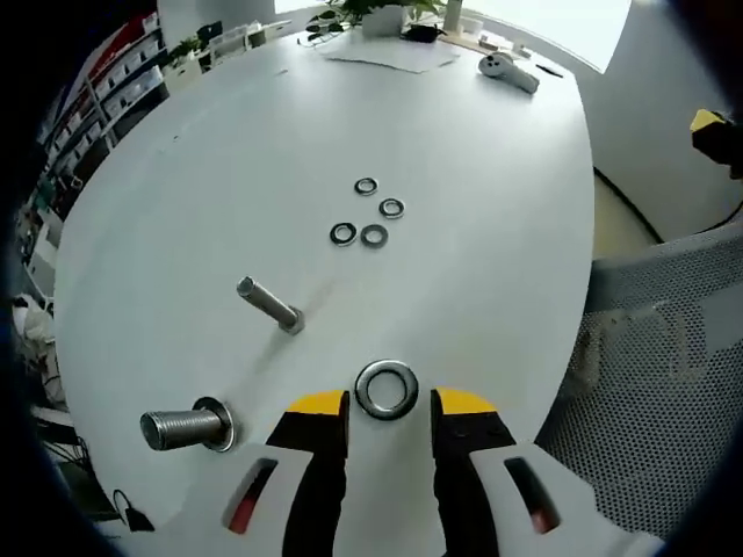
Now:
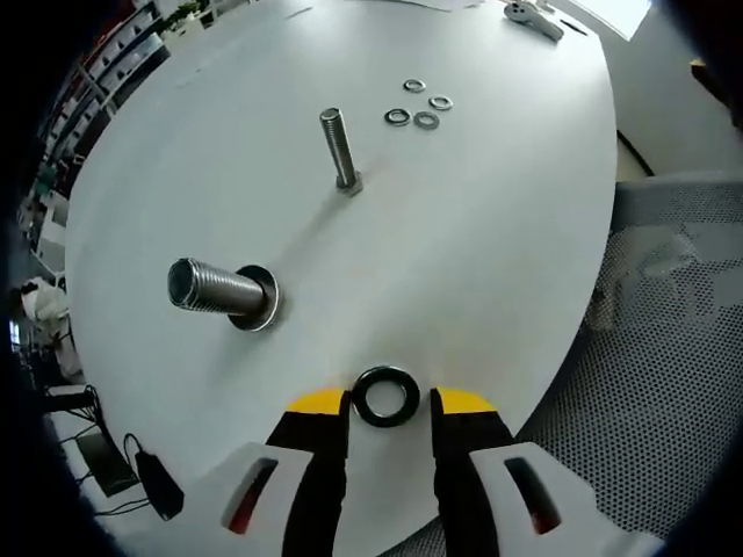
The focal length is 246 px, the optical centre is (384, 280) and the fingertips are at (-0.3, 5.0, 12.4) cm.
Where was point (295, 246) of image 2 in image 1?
[247, 380]
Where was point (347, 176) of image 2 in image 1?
[286, 321]
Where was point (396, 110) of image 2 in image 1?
[343, 225]
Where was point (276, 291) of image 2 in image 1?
[232, 423]
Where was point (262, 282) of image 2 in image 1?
[218, 411]
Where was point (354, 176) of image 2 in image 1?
[294, 318]
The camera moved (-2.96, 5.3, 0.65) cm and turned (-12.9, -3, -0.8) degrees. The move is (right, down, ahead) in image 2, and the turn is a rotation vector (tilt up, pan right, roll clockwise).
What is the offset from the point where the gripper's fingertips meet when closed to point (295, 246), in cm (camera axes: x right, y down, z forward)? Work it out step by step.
Same point in image 1: (247, 380)
Lens distortion: too large to triangulate
Depth by eye ~ 14.2 cm
Right of the camera ~ -5.4 cm
Down from the camera ~ -2.1 cm
Offset = (right, down, depth) - fingertips = (-5.4, -2.1, 14.2) - (-0.3, 5.0, 12.4) = (-5.1, -7.1, 1.8) cm
Between the fingers? no
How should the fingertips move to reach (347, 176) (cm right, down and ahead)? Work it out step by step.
Same point in image 1: (286, 321)
Lens distortion: too large to triangulate
Depth by eye ~ 13.5 cm
Right of the camera ~ -2.2 cm
Down from the camera ~ -6.1 cm
Offset = (right, down, depth) - fingertips = (-2.2, -6.1, 13.5) - (-0.3, 5.0, 12.4) = (-1.9, -11.1, 1.1) cm
Between the fingers? no
